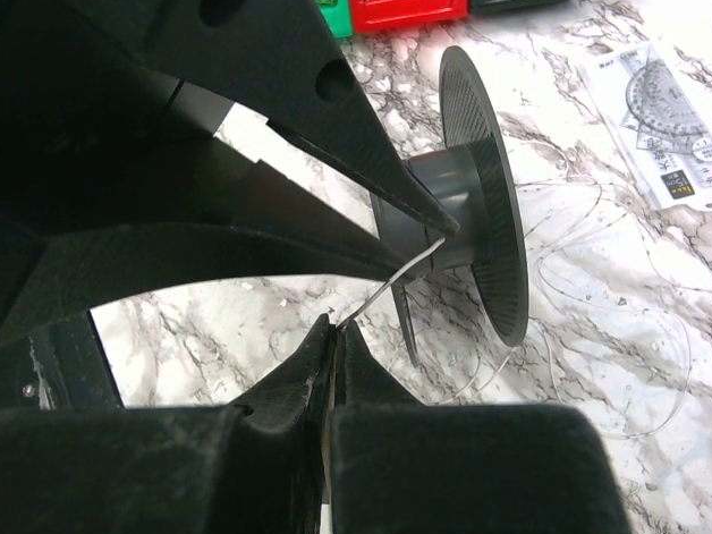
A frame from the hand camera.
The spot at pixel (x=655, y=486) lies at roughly 31 centimetres from the camera.
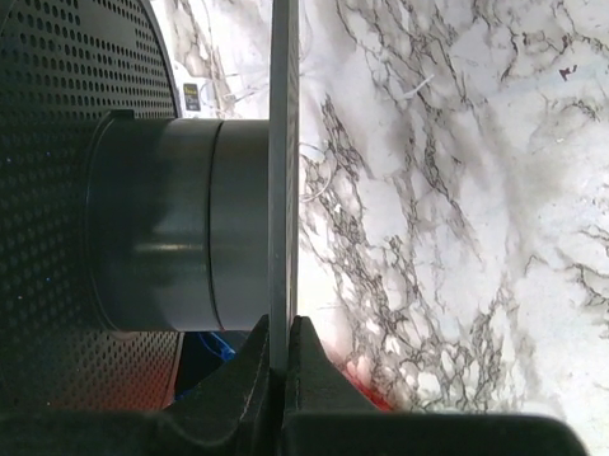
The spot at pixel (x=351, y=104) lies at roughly 39 centimetres from the camera.
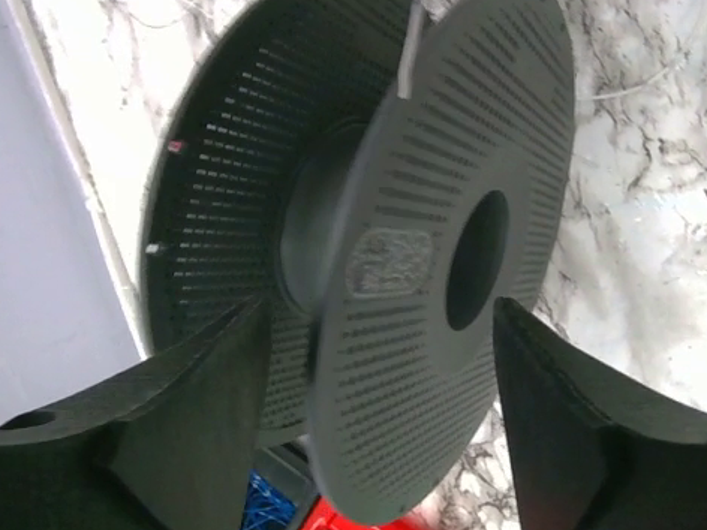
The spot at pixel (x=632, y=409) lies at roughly 8 centimetres from the camera.
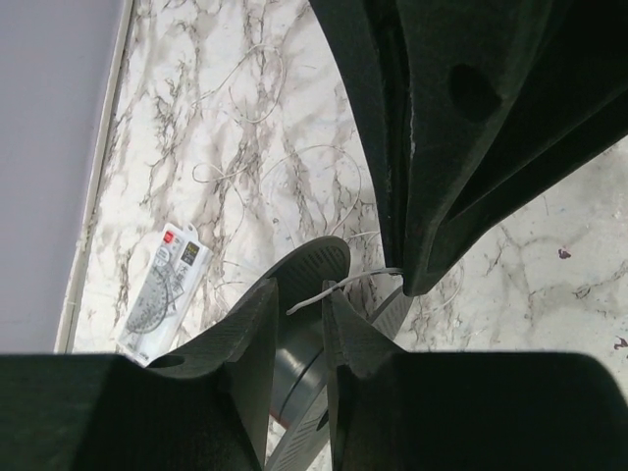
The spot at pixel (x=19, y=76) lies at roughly 47 centimetres from the camera.
